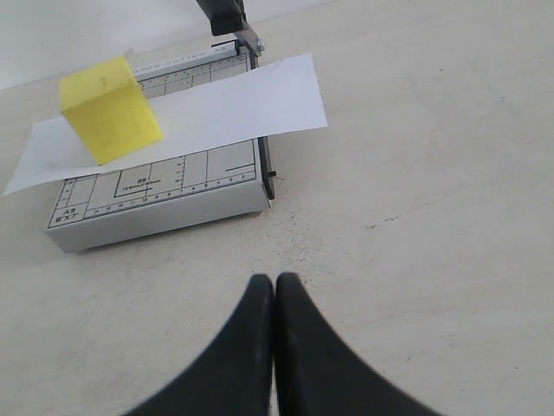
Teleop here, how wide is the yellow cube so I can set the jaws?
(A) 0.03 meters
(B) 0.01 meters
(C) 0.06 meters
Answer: C
